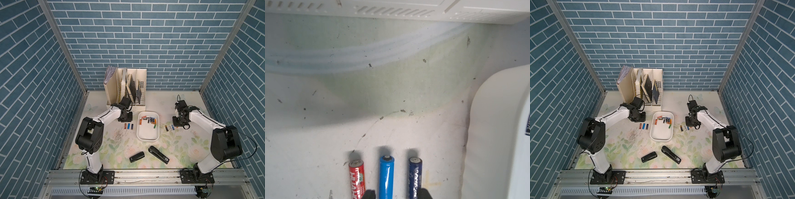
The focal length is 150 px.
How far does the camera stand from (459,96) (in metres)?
0.154

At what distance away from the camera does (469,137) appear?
0.508 feet

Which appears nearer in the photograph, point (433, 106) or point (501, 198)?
point (501, 198)

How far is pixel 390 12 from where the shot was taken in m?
0.120

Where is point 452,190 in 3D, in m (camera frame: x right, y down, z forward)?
(0.061, 0.094, 0.167)

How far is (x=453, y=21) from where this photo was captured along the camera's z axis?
0.143 metres

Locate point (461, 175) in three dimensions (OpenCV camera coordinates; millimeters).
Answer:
(70, 77, 167)

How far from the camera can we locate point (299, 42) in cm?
12.3

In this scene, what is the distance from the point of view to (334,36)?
0.417 feet

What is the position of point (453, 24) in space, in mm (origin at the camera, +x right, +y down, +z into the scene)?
(52, -64, 143)

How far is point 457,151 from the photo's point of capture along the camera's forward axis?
0.162 m

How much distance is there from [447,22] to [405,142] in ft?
0.370

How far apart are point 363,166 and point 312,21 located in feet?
0.411

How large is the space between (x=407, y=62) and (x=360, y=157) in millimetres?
94

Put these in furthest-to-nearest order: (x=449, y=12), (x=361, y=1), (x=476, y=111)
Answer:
(x=476, y=111)
(x=449, y=12)
(x=361, y=1)

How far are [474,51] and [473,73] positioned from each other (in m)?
0.020

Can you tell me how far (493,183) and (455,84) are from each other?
8.2 centimetres

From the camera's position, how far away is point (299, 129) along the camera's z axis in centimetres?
13.2

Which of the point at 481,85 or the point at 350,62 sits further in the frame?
the point at 481,85

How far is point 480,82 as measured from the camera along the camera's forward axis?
156 mm

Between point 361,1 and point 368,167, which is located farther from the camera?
point 368,167

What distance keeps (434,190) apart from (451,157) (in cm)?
3.8

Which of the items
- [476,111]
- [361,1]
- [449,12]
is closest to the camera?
[361,1]
